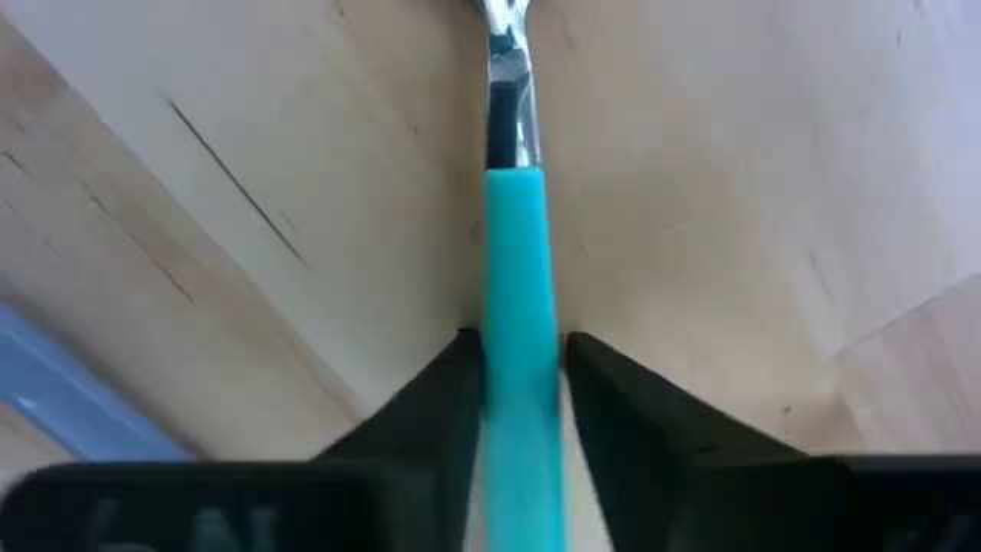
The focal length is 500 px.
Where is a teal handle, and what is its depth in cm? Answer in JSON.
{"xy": [523, 430], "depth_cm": 8.6}
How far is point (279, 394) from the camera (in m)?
0.093
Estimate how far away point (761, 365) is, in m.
0.099
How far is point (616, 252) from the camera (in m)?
0.089
